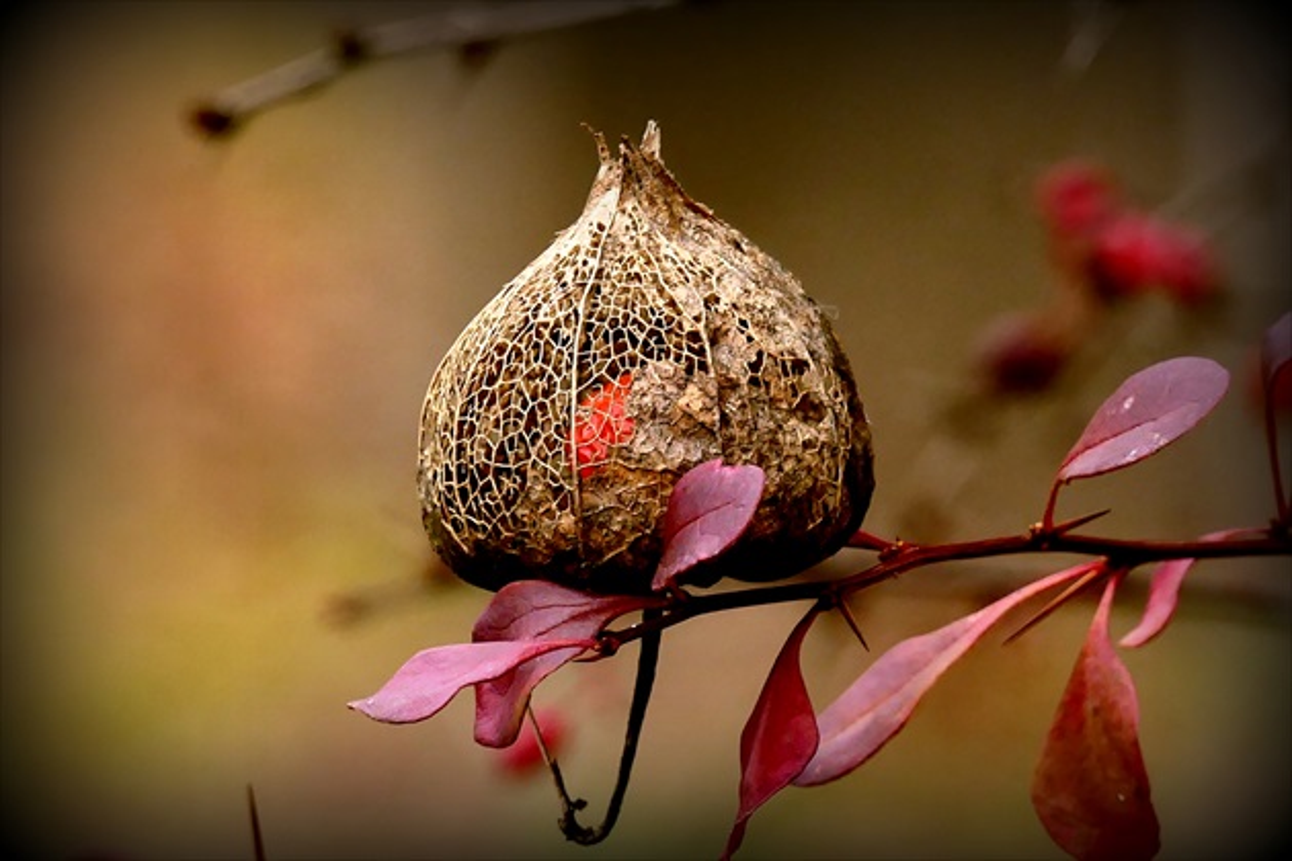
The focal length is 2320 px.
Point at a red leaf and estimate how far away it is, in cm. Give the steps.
Position in the image: (905, 685)
Edges: (794, 780), (1102, 562)
Size in pixels = sqrt((1102 - 794)^2 + (780 - 562)^2) = 377 px
True size: about 3.2 cm
Distance from the camera = focal length * true size / size in pixels = 2320 * 3.2 / 377 = 19.7 cm
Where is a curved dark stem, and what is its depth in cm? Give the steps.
Position in the image: (628, 747)
Edges: (579, 843), (659, 611)
Size in pixels = sqrt((659 - 579)^2 + (843 - 611)^2) = 245 px
True size: about 2.0 cm
Distance from the camera = focal length * true size / size in pixels = 2320 * 2.0 / 245 = 18.9 cm
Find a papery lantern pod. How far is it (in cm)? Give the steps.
Position in the image: (640, 398)
Edges: (419, 484), (829, 329)
Size in pixels = sqrt((829 - 419)^2 + (484 - 329)^2) = 438 px
True size: about 3.9 cm
Distance from the camera = focal length * true size / size in pixels = 2320 * 3.9 / 438 = 20.7 cm
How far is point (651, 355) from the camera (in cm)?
20.5
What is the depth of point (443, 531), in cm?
21.1
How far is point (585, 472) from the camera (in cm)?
20.0
